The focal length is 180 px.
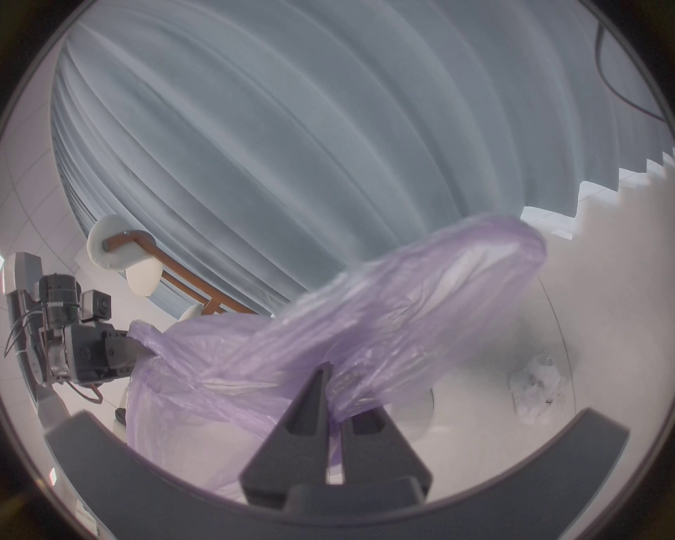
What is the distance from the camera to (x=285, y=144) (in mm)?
335

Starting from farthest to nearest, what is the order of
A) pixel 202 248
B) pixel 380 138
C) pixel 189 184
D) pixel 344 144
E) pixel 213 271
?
1. pixel 213 271
2. pixel 202 248
3. pixel 189 184
4. pixel 344 144
5. pixel 380 138

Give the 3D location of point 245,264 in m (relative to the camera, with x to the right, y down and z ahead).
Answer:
(-0.335, -0.027, 0.631)

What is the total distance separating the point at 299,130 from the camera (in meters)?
0.33

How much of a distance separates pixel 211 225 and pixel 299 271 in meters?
0.35

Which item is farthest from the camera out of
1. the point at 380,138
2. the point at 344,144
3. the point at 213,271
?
the point at 213,271

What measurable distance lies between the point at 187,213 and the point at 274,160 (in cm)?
40.5

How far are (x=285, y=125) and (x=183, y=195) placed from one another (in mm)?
418

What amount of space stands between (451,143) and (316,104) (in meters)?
0.25

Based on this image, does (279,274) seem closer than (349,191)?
No

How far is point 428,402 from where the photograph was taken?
0.28m

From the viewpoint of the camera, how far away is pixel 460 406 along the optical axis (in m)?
0.24

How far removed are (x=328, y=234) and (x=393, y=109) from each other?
299 millimetres

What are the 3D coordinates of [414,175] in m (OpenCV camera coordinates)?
(0.147, -0.180, 0.300)

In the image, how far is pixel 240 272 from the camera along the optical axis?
0.67 meters

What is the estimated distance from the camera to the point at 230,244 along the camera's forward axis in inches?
22.84

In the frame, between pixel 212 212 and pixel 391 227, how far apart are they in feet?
1.60

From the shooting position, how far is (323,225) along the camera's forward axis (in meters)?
0.42

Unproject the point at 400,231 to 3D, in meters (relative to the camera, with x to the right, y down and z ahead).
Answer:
(0.163, -0.101, 0.438)

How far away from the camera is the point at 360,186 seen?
1.303 ft

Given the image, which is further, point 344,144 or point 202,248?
point 202,248

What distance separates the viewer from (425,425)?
0.25 m

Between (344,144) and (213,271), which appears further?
(213,271)
